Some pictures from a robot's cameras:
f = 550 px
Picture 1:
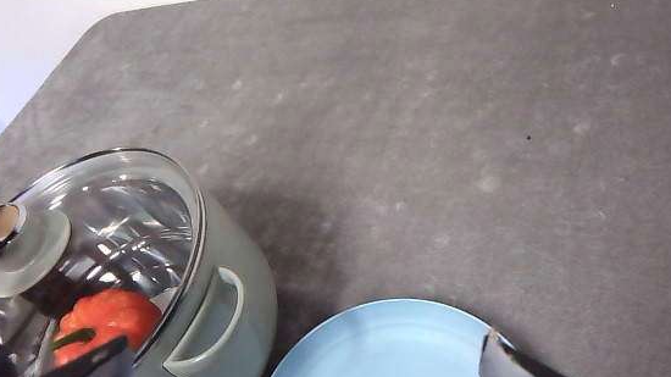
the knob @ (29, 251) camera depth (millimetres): 348
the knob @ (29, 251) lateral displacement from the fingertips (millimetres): left 174
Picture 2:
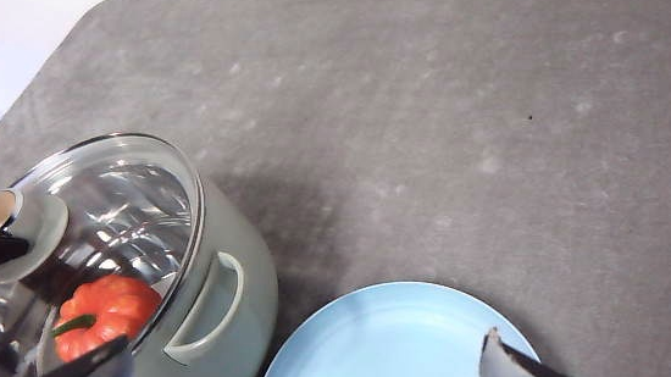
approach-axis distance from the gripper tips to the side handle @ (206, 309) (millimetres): 193
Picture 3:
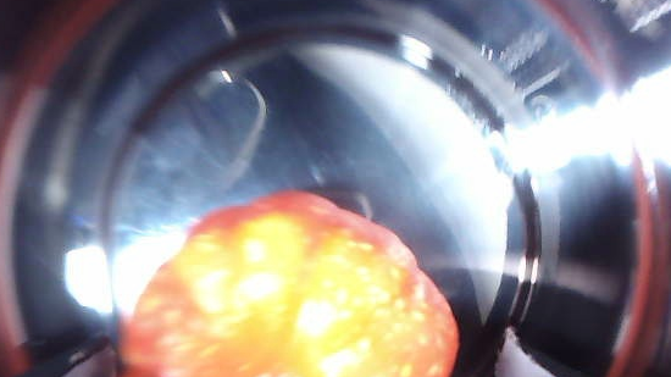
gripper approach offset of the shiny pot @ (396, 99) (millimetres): 31
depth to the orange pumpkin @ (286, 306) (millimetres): 102
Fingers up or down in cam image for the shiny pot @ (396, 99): up
